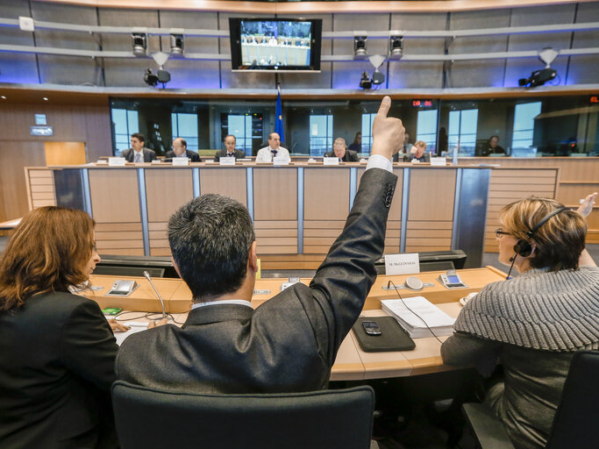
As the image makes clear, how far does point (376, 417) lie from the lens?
1.73 meters

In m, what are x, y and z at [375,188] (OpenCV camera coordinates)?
(0.18, -0.08, 0.78)

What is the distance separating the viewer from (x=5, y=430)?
899 millimetres

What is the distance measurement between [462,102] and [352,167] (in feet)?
12.6

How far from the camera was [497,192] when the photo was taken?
17.8ft

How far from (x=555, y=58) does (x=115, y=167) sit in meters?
7.60

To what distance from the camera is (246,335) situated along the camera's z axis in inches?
24.4

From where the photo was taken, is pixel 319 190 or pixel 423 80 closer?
pixel 319 190

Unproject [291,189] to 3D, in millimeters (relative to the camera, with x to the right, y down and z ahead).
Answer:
(-103, -438, 4233)

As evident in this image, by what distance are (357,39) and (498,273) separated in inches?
211

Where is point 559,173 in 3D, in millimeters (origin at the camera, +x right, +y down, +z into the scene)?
(3863, -764, 5041)

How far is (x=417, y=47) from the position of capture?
6.61 metres

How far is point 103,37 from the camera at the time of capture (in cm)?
632

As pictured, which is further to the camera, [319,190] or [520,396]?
[319,190]

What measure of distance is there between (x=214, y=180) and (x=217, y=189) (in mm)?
130

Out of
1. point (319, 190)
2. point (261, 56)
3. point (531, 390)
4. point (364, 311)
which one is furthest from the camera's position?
point (261, 56)

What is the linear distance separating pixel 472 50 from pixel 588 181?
3.12 metres

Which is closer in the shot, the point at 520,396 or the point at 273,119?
the point at 520,396

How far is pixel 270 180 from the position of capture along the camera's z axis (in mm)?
4211

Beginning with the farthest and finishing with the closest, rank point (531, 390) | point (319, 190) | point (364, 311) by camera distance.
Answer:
point (319, 190)
point (364, 311)
point (531, 390)

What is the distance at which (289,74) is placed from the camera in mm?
6756

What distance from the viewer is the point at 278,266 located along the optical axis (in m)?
4.47

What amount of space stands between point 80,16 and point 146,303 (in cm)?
714
